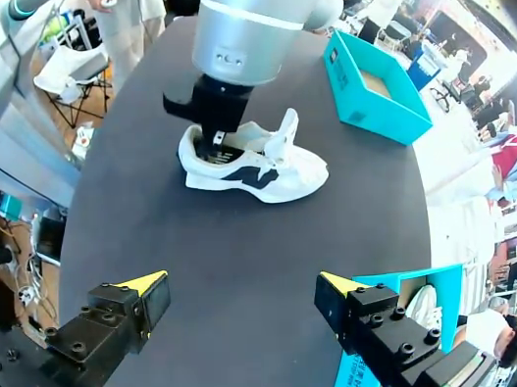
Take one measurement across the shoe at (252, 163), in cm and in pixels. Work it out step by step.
Physical span: about 14.4 cm
Endpoints: (246, 123), (259, 199)
Span in the image = sqrt((259 - 246)^2 + (199 - 123)^2) = 77 px
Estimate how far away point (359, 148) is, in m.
0.484
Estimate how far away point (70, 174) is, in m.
0.596
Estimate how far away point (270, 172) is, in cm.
34.4
